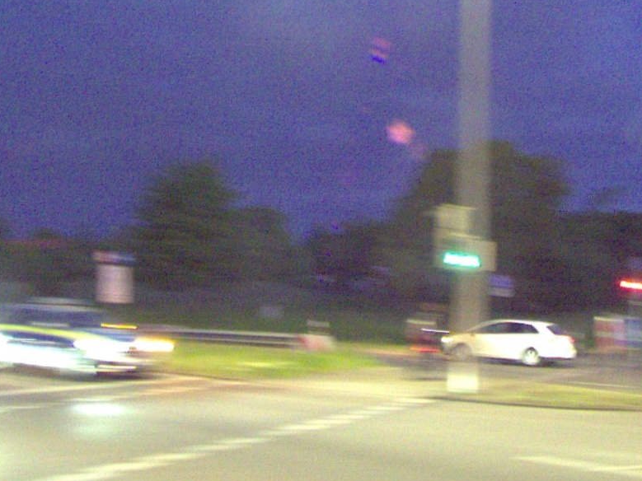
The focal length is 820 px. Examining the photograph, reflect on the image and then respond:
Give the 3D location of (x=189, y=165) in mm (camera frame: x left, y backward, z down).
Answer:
(7504, -47087, -4088)

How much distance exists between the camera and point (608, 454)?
29.4 feet

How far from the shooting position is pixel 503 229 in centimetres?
4506

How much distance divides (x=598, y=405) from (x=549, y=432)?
358 centimetres

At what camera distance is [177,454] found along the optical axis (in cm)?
805

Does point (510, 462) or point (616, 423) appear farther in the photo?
point (616, 423)

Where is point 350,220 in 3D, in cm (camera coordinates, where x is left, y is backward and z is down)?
(-183, -5115, -117)

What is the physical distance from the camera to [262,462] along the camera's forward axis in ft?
25.7

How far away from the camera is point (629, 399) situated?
14074 mm

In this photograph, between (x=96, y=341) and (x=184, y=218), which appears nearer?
(x=96, y=341)

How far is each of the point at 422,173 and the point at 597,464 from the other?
137ft

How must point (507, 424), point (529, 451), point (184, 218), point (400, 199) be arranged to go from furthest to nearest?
point (400, 199) → point (184, 218) → point (507, 424) → point (529, 451)

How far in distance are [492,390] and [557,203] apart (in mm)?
31456

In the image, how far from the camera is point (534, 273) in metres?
46.2

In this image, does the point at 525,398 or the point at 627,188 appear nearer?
the point at 525,398

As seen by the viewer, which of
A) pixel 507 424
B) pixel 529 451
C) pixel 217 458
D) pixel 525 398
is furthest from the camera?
pixel 525 398

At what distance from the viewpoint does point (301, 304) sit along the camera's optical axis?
4824 cm

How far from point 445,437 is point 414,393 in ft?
16.2

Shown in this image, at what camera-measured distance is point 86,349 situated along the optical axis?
52.5 feet

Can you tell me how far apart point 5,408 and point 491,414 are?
7090 millimetres

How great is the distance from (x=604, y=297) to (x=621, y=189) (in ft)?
30.0

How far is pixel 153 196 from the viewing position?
46645 millimetres

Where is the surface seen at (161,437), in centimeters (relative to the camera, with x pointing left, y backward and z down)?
(181, -905, 214)
